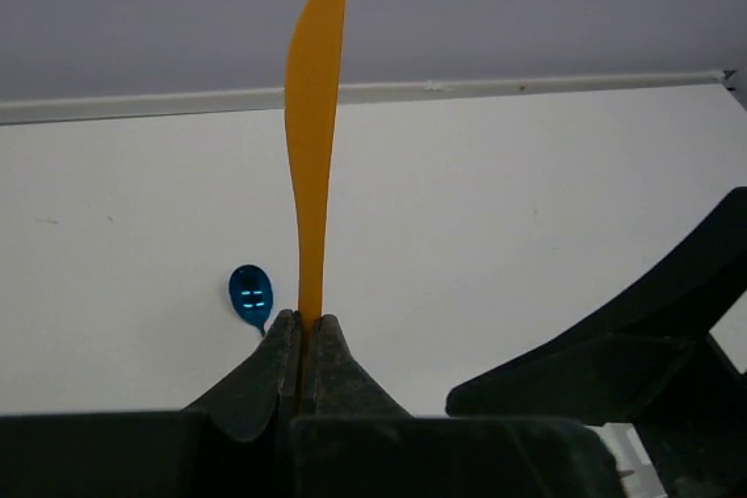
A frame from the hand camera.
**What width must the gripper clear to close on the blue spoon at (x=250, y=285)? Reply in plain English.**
The breadth of the blue spoon at (x=250, y=285) is about 3.6 centimetres.

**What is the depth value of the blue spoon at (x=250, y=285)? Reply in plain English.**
The z-distance from the camera to the blue spoon at (x=250, y=285) is 46.5 centimetres.

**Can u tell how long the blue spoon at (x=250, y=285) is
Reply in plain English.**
The estimate for the length of the blue spoon at (x=250, y=285) is 5.4 centimetres.

